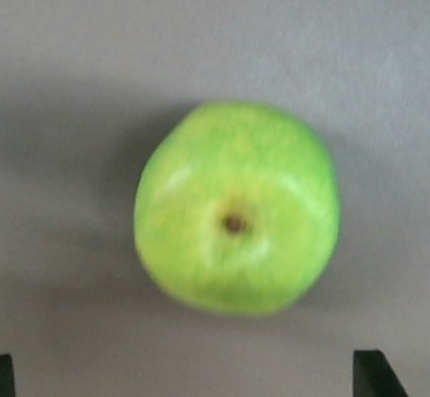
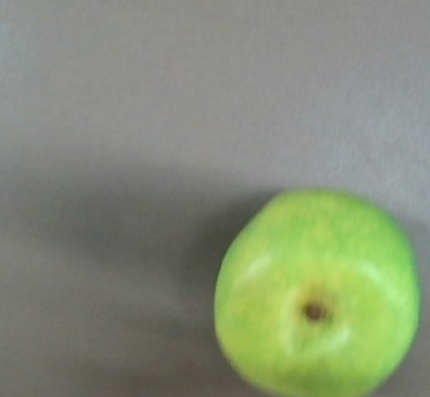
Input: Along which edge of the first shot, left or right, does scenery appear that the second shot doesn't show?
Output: Right.
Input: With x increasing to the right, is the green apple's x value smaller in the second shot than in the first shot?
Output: No.
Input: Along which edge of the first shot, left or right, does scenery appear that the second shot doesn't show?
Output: Right.
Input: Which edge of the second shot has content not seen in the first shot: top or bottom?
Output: Top.
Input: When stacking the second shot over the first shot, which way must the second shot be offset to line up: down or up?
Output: Up.
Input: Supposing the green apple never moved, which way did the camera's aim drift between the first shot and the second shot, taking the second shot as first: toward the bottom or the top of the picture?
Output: The bottom.
